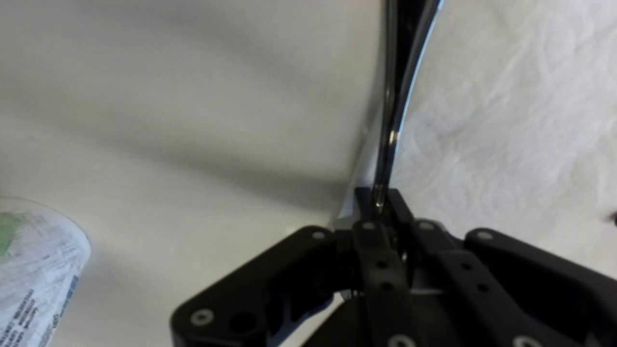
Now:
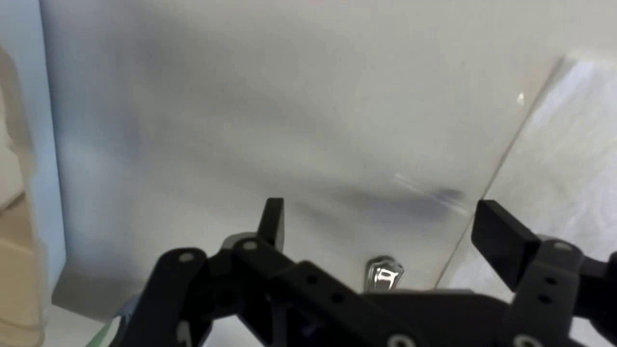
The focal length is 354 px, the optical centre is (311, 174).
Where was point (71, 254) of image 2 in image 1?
out of view
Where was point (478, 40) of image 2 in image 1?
out of view
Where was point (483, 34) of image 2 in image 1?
out of view
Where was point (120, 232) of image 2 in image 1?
out of view
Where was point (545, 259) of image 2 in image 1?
on the gripper
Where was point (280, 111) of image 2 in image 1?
out of view
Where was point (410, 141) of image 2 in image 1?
out of view
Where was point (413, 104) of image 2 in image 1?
out of view
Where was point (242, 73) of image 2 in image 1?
out of view
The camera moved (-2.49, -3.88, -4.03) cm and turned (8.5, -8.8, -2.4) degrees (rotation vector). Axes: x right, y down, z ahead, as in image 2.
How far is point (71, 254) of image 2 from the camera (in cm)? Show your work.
Same point in image 1: out of view, so can't triangulate
Estimated depth ≈ 24.3 cm
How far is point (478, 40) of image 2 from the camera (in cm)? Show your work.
Same point in image 1: out of view, so can't triangulate
Estimated depth ≈ 13.7 cm
